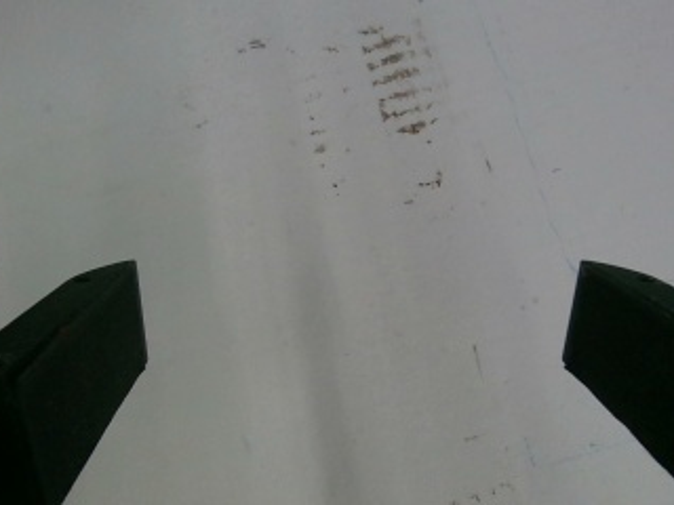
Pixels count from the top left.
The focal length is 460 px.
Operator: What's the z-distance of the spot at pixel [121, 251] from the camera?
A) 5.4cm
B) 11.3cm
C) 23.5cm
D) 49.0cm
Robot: C
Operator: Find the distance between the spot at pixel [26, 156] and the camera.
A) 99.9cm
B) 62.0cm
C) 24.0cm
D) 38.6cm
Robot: C
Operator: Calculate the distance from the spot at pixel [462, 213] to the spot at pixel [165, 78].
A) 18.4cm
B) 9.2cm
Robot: A
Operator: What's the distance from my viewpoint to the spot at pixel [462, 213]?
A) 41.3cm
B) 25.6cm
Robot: B
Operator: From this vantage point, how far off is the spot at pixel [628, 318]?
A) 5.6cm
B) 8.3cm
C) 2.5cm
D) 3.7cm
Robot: B
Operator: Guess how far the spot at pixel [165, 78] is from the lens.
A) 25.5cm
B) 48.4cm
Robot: A
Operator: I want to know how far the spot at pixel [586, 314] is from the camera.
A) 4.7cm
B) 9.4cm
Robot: B
